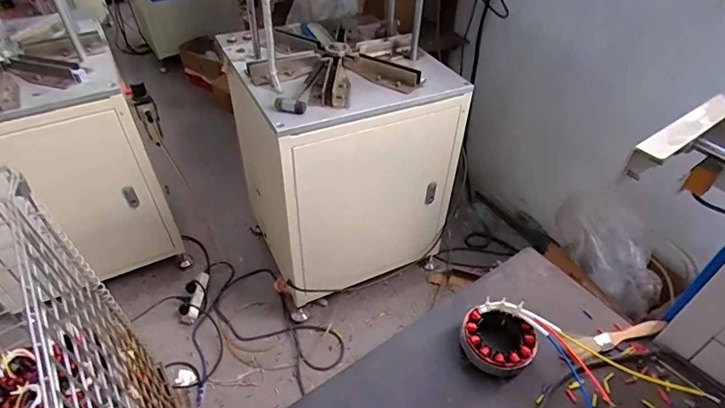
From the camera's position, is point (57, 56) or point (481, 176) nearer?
point (57, 56)

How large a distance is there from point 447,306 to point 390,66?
30.88 inches

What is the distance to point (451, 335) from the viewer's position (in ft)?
1.875

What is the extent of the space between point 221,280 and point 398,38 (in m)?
1.011

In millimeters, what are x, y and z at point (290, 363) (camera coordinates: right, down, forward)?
(-225, 499, 1389)

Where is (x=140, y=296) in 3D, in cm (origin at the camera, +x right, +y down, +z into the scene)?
(-76.1, 31.7, 151.7)

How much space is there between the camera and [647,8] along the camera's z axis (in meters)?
1.472

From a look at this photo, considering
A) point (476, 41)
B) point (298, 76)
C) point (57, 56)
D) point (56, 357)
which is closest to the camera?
point (56, 357)

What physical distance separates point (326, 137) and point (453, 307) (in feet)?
1.920

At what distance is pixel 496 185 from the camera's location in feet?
6.359

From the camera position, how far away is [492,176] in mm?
1939

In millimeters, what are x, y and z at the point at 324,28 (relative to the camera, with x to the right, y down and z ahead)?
(-117, -543, 1372)

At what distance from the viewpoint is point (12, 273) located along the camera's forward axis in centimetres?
85.5

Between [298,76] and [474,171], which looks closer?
[298,76]

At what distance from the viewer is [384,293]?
5.041 feet

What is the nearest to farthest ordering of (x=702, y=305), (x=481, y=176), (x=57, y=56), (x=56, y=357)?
(x=702, y=305) < (x=56, y=357) < (x=57, y=56) < (x=481, y=176)

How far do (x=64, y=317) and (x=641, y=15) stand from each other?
1804mm

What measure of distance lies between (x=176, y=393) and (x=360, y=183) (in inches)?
32.24

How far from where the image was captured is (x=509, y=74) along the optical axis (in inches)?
66.75

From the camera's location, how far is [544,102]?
1.736 metres

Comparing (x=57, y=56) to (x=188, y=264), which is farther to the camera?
(x=188, y=264)

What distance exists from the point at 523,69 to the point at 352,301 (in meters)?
1.077

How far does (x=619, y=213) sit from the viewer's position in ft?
3.976
